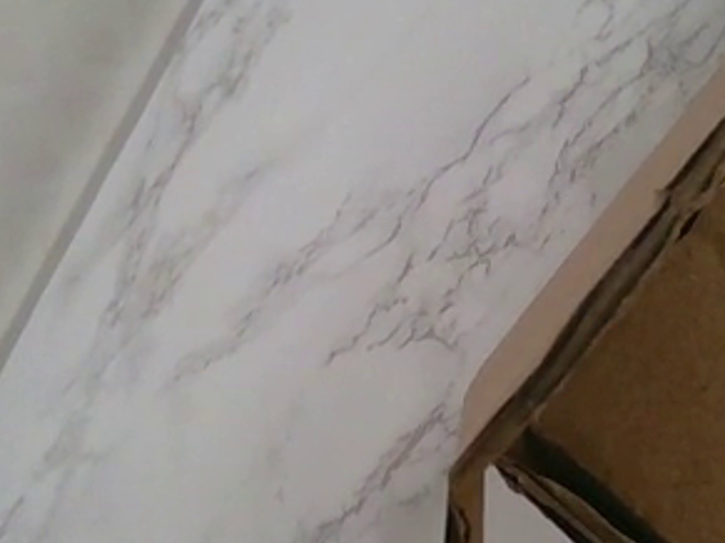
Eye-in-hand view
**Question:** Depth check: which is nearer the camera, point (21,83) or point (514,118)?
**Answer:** Point (514,118).

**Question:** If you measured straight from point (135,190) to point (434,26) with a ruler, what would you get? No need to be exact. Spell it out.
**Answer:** Six inches.

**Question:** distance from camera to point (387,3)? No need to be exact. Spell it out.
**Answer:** Sixteen inches.

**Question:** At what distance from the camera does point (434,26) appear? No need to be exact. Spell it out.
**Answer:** Fifteen inches.

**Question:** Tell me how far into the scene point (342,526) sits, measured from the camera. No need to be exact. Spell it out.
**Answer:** Twelve inches.

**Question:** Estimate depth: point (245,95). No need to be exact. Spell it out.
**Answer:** Seventeen inches.

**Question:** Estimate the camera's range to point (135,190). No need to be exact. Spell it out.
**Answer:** Eighteen inches.

